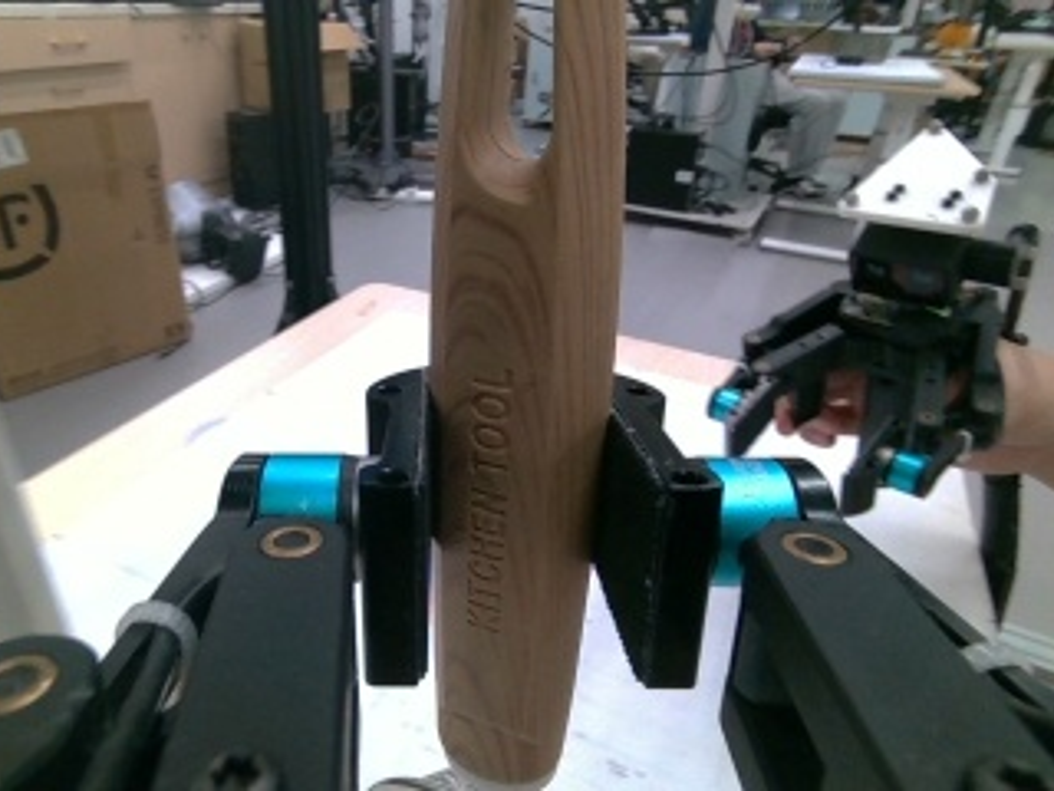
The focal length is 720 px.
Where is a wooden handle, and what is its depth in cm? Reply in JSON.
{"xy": [528, 212], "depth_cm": 8.2}
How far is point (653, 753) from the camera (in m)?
0.32
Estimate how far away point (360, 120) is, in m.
3.69
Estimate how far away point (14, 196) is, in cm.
160.1
